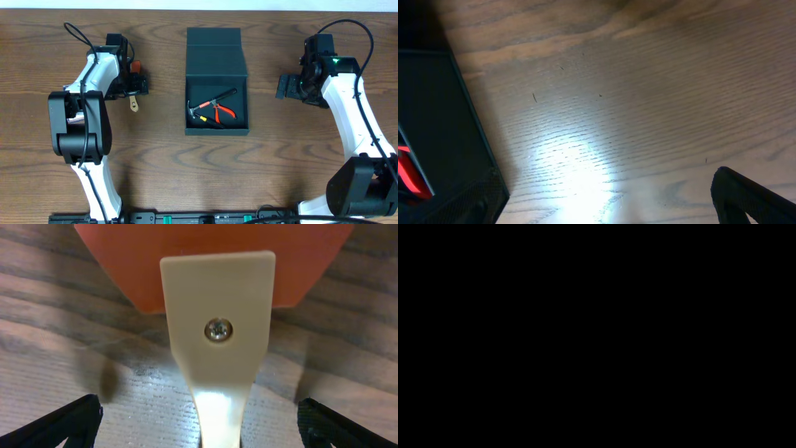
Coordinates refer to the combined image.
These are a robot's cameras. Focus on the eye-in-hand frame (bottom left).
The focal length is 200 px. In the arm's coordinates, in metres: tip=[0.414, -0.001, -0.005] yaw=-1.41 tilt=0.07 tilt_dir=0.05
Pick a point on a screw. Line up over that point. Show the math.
Screw: at (217, 329)
Going straight down, the gripper lands at: (198, 408)
Gap right in the picture ≈ 0.006 m
Gap up in the picture ≈ 0.043 m
Picture right, in the arm's axes = (cos(yaw), sin(yaw)) = (cos(-1.41), sin(-1.41)) = (0.160, -0.987)
Picture up, in the arm's axes = (-sin(yaw), cos(yaw)) = (0.987, 0.160)
Move = gap right × picture right + gap up × picture up = 0.006 × (0.160, -0.987) + 0.043 × (0.987, 0.160) = (0.043, 0.001) m
Target = tip + move = (0.414, -0.001) + (0.043, 0.001) = (0.457, 0.000) m
Distance to move = √(0.043² + 0.001²) = 0.043 m
Already lined up (within 0.02 m)? 0.043 ≥ 0.02, so no
